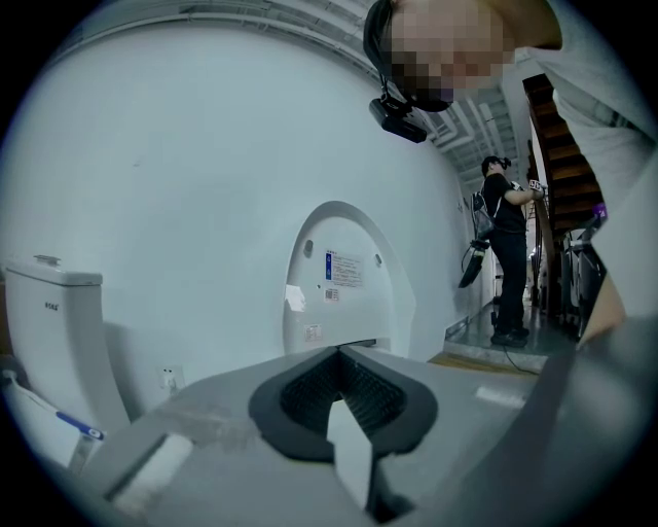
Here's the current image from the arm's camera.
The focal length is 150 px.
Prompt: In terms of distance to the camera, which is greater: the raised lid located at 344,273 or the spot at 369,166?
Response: the spot at 369,166

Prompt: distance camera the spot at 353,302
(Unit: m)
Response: 0.446 m or so.

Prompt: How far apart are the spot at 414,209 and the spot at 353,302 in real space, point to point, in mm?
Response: My estimate is 777 mm.

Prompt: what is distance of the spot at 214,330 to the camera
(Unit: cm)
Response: It's 32.4 cm away.

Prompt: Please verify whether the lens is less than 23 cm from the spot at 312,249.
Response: no

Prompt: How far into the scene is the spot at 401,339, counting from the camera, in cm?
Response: I'd estimate 46.4 cm.

